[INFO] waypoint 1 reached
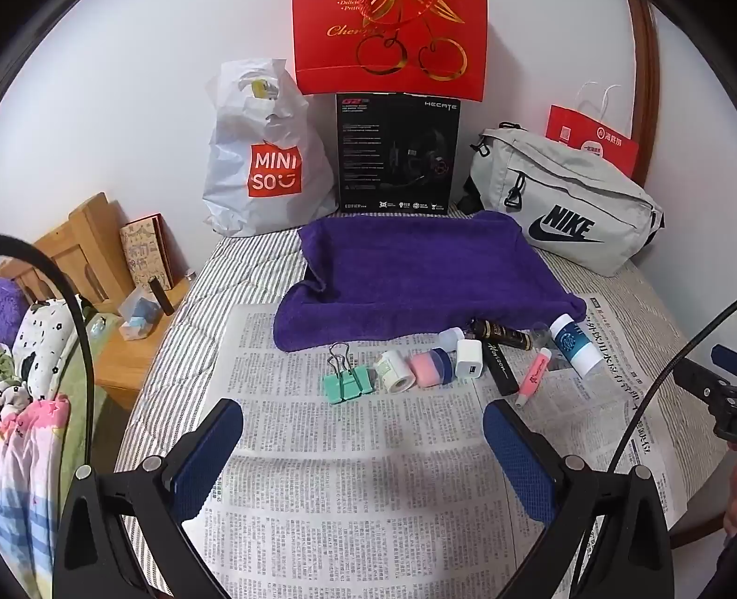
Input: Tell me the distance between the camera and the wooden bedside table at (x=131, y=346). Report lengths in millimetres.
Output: 502
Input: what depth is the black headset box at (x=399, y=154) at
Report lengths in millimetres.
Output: 456
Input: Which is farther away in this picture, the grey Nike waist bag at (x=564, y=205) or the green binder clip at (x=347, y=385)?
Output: grey Nike waist bag
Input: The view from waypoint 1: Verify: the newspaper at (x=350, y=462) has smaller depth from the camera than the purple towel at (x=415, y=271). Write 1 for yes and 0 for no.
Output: 1
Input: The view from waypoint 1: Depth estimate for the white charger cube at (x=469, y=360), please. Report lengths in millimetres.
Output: 254
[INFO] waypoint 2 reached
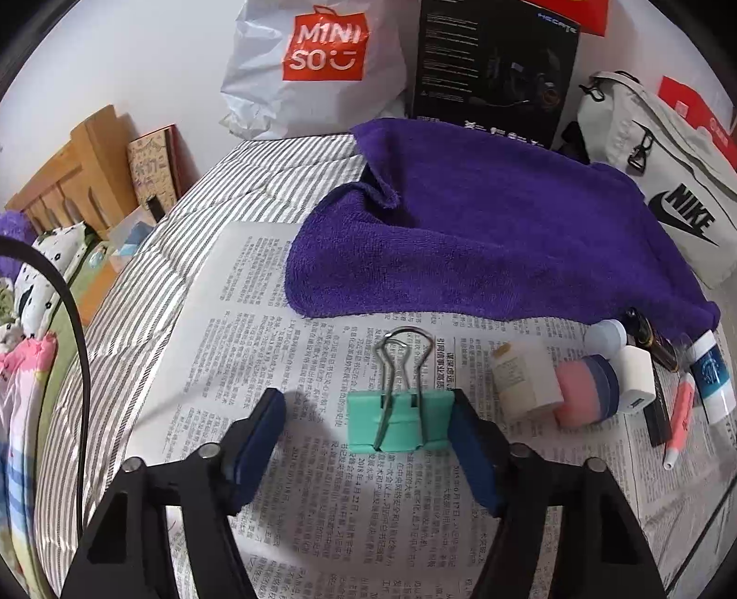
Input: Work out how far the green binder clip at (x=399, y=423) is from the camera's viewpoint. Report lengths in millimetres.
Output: 101
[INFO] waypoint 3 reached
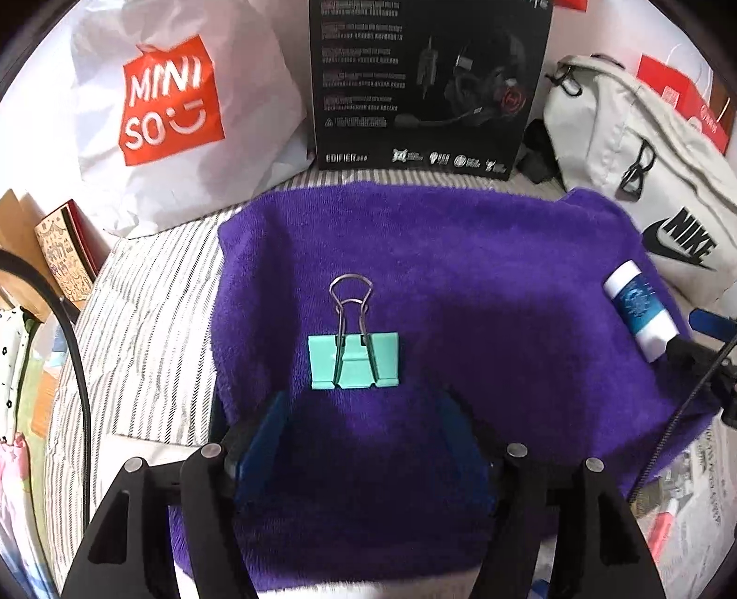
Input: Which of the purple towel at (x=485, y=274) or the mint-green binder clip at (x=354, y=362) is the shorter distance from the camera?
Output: mint-green binder clip
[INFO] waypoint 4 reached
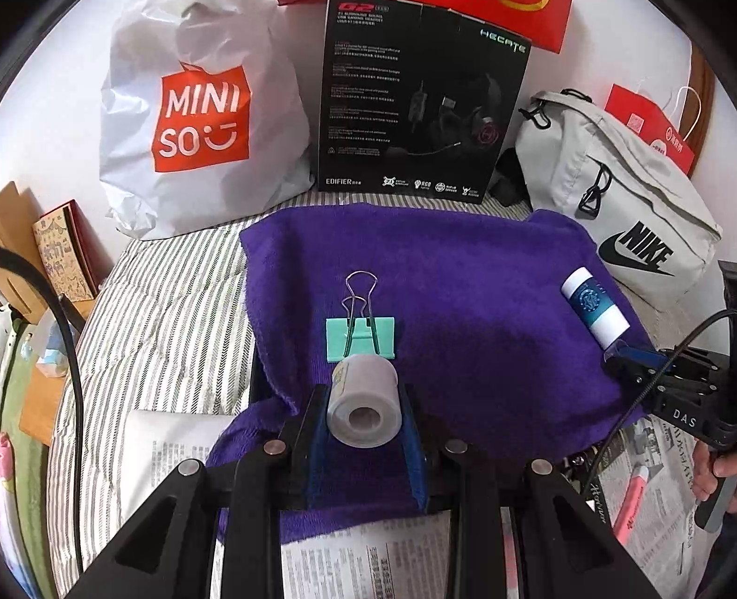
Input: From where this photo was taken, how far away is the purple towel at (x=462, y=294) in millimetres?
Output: 220
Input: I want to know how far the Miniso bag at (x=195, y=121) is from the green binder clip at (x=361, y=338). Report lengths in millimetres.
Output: 202
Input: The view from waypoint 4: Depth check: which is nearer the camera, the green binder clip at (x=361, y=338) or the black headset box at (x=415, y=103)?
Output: green binder clip
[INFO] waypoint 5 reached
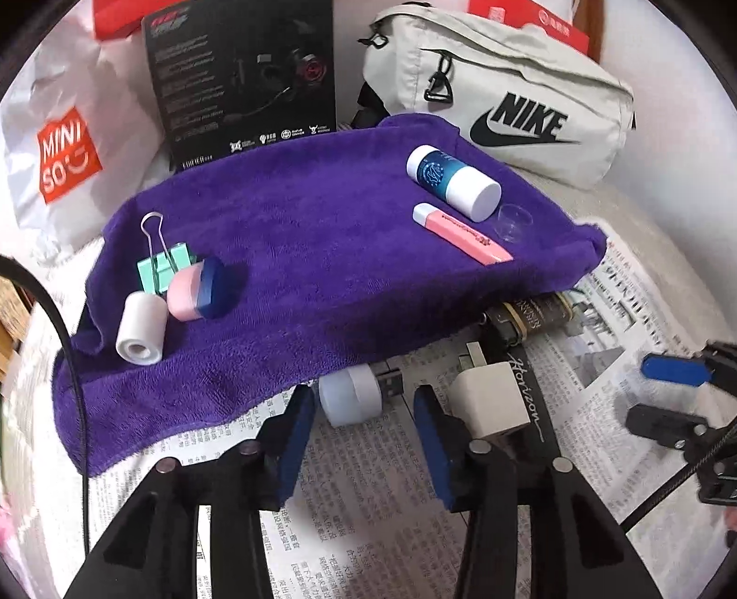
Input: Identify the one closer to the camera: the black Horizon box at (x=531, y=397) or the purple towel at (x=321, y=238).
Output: black Horizon box
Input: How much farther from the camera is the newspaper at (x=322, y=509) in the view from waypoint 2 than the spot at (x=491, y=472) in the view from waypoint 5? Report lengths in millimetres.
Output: 27
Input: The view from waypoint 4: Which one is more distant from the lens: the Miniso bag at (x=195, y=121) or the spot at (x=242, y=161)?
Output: spot at (x=242, y=161)
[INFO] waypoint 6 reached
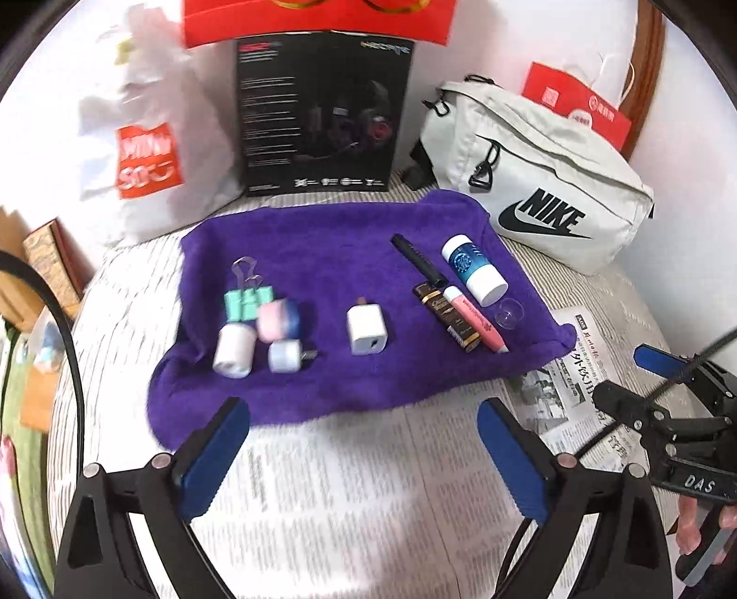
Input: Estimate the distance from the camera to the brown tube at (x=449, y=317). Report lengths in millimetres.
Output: 253
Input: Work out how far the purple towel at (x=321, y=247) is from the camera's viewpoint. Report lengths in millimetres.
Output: 306
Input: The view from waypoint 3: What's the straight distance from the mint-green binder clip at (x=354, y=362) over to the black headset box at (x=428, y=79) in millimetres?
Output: 236
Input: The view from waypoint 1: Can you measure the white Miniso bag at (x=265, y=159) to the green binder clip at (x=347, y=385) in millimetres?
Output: 351
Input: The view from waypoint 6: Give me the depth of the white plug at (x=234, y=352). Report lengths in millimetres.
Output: 191
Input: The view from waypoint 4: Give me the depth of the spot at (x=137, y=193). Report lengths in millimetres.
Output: 191
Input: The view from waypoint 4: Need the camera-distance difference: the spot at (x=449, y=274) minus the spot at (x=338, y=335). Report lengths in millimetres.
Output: 68
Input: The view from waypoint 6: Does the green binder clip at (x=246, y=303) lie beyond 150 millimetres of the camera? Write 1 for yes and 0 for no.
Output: 1
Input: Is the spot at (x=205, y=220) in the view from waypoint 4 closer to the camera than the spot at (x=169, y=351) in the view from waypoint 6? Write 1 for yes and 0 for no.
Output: 0
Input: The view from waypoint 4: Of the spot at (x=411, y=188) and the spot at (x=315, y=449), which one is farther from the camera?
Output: spot at (x=411, y=188)
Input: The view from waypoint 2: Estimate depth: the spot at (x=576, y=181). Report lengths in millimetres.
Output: 247
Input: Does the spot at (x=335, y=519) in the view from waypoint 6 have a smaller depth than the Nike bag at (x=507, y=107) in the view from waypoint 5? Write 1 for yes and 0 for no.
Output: 1
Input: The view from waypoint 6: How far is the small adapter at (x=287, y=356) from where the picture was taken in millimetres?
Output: 199
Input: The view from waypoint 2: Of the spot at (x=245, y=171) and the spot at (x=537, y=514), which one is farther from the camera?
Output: spot at (x=245, y=171)
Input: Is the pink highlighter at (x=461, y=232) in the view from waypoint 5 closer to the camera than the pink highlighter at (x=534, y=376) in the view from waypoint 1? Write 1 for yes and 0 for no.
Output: 1
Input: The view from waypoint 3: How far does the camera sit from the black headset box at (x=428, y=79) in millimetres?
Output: 190
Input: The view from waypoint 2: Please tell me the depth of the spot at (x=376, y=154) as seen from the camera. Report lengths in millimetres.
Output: 196
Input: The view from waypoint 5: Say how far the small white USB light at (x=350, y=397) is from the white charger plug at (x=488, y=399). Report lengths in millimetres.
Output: 55
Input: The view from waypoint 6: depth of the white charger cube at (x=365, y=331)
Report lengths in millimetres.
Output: 216
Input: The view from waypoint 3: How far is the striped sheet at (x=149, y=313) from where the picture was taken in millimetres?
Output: 164
